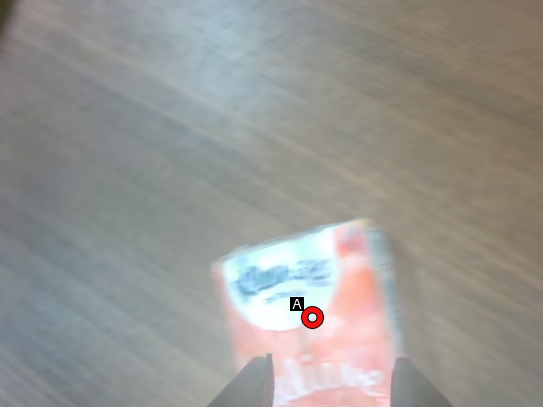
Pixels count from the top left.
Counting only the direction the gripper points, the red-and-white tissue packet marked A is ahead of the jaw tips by 2.4 cm.
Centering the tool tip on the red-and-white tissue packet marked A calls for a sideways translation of 0.6 cm left.
